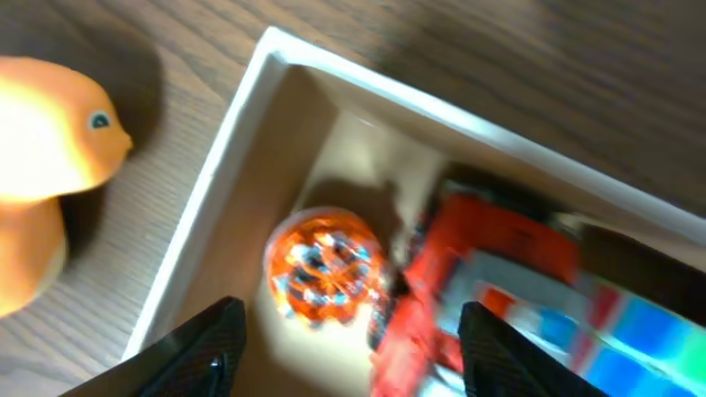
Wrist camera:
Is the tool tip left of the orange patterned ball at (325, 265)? Nope
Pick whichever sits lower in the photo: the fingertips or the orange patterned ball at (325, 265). The fingertips
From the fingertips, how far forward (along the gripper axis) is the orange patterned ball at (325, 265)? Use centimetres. 5.8 cm
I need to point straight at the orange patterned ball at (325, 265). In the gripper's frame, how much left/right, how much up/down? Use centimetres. Left: 1.1 cm, then down: 2.1 cm
